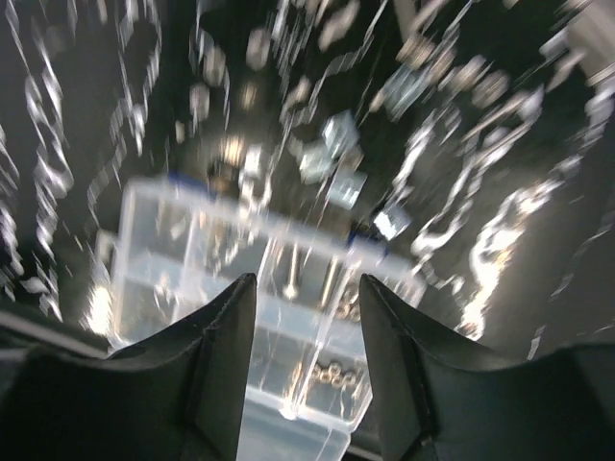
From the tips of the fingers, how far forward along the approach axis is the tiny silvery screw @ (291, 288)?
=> 69 millimeters forward.
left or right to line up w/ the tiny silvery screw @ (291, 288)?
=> Left, judging by the image.
